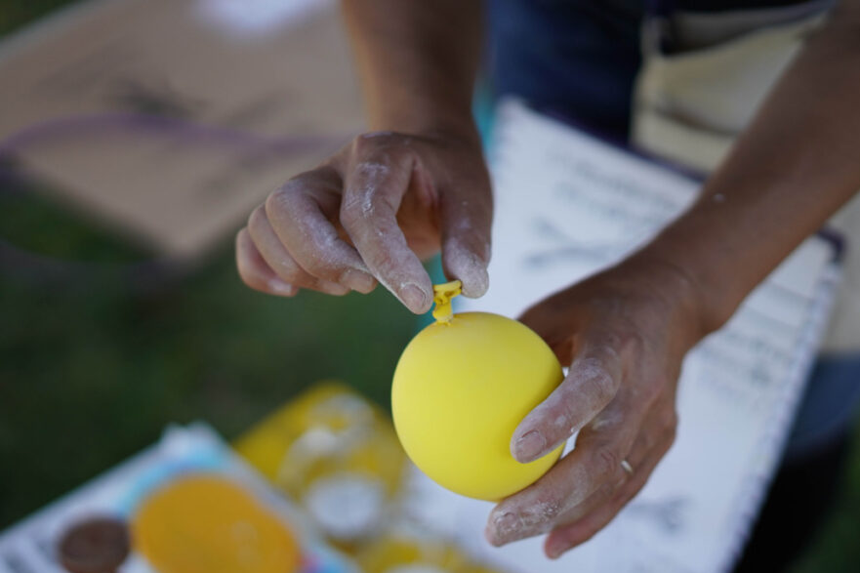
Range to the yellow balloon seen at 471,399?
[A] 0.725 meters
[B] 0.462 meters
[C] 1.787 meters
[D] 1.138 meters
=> [B] 0.462 meters
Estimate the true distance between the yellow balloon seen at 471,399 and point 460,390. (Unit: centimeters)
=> 0.6 centimeters
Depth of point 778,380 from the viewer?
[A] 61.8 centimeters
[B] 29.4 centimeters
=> [A] 61.8 centimeters
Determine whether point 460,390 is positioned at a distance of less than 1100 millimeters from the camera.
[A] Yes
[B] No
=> [A] Yes
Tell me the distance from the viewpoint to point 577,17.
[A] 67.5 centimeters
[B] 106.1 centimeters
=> [A] 67.5 centimeters
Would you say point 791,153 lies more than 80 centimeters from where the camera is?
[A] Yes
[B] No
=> [B] No
